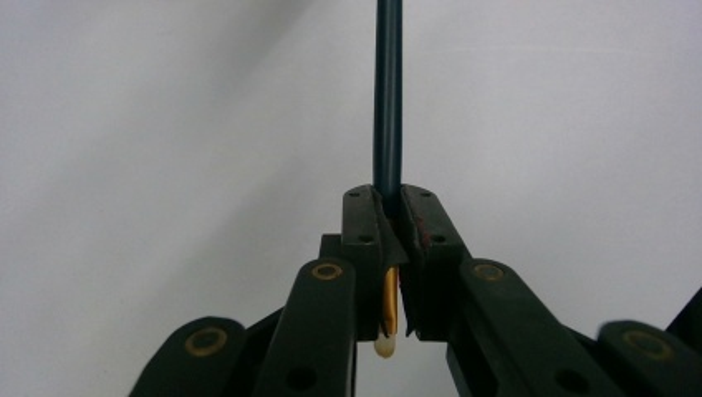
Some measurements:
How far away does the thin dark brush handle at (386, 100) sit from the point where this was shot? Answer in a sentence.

In this image, the depth of the thin dark brush handle at (386, 100) is roughly 10.1 centimetres.

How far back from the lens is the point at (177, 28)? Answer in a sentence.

Seen from the camera, the point at (177, 28) lies at a depth of 16.8 centimetres.

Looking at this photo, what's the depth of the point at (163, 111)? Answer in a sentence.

The point at (163, 111) has a depth from the camera of 16.8 centimetres.

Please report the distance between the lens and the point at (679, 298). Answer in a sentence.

The depth of the point at (679, 298) is 18.2 centimetres.

